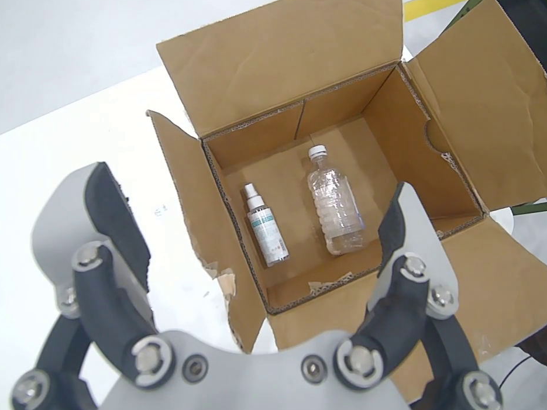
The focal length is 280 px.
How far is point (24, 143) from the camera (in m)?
0.541
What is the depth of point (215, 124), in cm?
36.8
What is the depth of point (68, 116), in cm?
55.3
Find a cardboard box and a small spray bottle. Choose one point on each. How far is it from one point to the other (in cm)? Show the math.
Cardboard box: at (471, 123), depth ≈ 34.2 cm
Small spray bottle: at (261, 219), depth ≈ 46.2 cm
Difference across the image ≈ 29.9 cm
Depth difference = 46.2 - 34.2 = 12.0 cm
Distance = √(difference across the image² + depth difference²) = √(29.9² + 12.0²) = 32.2 cm
